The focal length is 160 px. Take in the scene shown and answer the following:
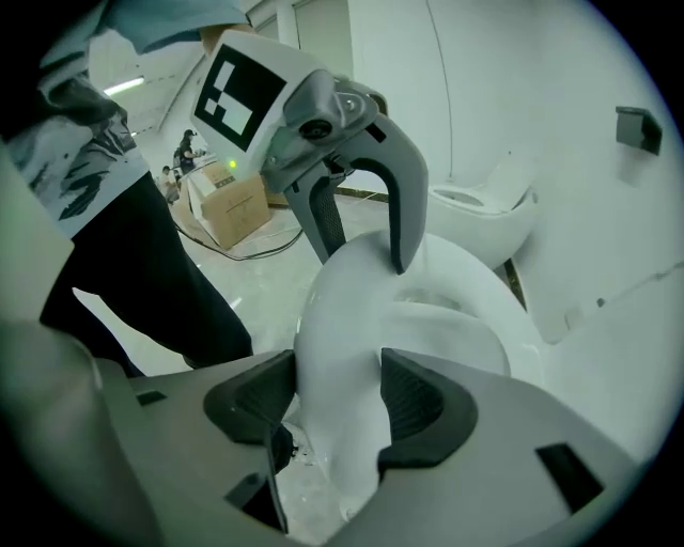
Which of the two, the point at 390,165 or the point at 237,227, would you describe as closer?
the point at 390,165

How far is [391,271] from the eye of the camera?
0.443 ft

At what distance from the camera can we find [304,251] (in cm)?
108.9

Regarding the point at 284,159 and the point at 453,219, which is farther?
the point at 453,219

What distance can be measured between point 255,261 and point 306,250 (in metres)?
0.366

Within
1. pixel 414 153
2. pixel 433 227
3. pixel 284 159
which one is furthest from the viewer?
pixel 433 227

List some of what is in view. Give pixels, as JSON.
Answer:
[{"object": "seat", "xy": [502, 353]}, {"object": "toilet lid", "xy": [353, 288]}]

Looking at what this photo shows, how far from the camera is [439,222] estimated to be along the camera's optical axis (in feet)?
2.451

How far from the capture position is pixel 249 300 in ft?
2.775

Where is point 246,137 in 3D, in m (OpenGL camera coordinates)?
(-0.060, 0.087, -0.077)

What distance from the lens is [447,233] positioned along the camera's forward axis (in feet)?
2.463

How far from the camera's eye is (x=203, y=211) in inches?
33.67

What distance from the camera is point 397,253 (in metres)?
0.128

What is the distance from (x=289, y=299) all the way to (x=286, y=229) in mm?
711

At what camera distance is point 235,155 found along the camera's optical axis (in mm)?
82

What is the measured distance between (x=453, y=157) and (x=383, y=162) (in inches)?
60.91

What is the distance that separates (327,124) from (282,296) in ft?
2.828

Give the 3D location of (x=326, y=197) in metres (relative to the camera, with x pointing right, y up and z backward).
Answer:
(-0.013, 0.068, -0.136)
